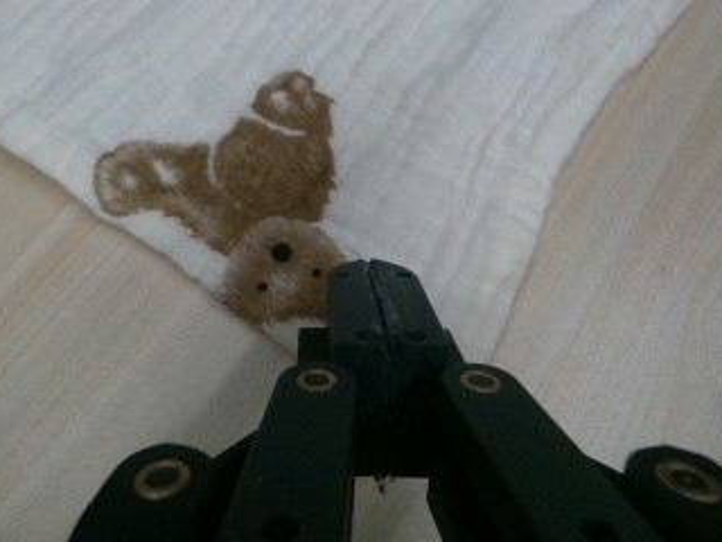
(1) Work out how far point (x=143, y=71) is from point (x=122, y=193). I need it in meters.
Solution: Somewhere around 0.042 m.
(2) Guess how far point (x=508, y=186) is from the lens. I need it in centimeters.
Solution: The depth is 13.5 cm.
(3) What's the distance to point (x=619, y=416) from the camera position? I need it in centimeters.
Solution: It's roughly 11.7 cm from the lens.
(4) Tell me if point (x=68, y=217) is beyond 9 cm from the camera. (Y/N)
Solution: Y.
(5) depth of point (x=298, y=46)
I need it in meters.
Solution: Roughly 0.148 m from the viewpoint.
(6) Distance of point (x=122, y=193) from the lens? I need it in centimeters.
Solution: Point (x=122, y=193) sits about 12.9 cm away.
